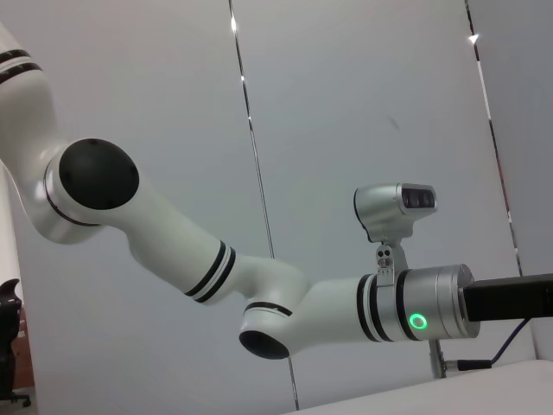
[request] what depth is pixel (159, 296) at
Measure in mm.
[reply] 818 millimetres
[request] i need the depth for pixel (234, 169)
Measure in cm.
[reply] 84.8 centimetres
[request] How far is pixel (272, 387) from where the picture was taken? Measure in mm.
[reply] 823 millimetres
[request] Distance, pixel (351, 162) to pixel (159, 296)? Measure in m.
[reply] 0.376 metres
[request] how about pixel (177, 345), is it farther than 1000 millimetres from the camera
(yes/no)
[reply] no
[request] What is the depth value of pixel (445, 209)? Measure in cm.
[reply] 88.2 centimetres
